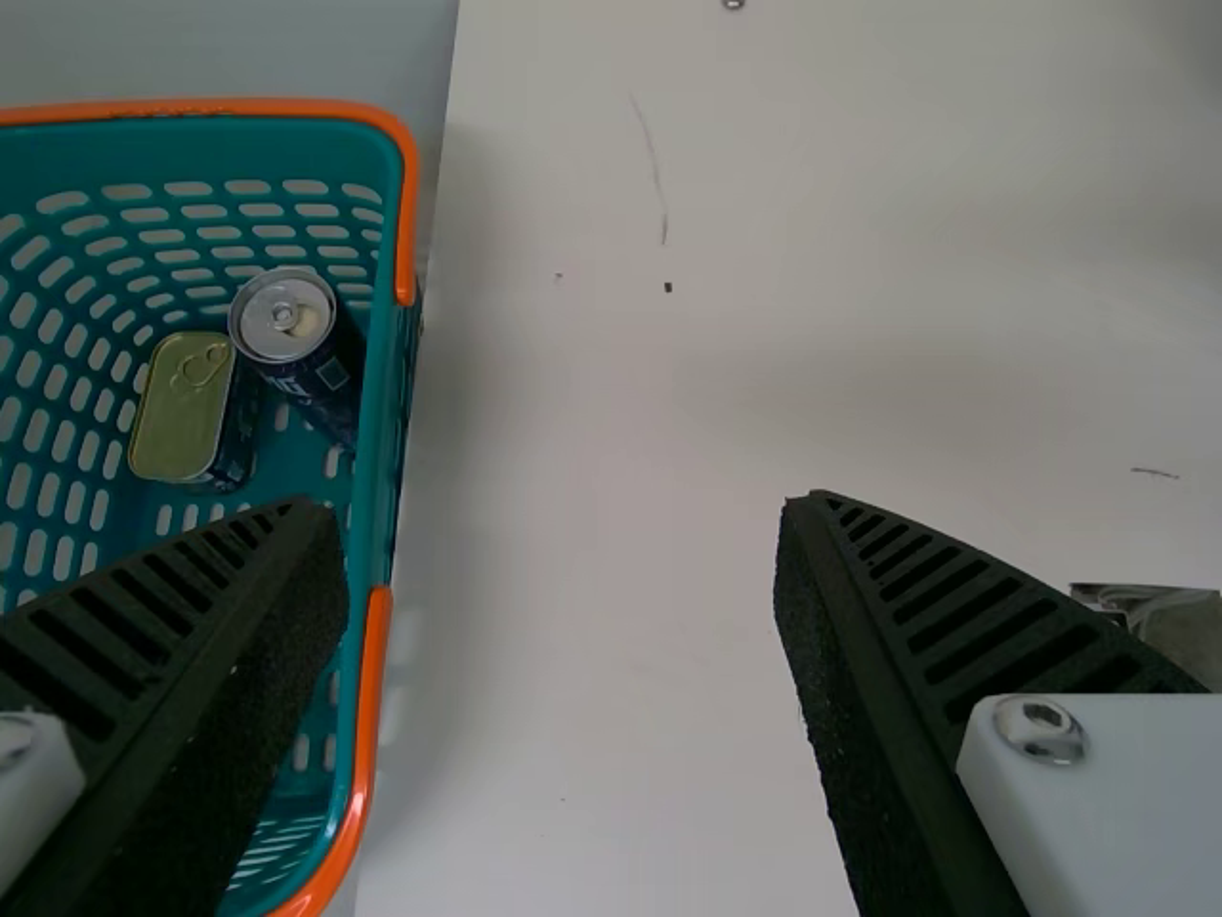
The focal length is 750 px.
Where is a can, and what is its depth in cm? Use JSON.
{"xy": [291, 325], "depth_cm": 37.0}
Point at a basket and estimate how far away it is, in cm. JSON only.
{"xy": [142, 209], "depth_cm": 42.8}
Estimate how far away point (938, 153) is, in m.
0.422
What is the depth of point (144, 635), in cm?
8.2
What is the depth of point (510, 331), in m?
0.384
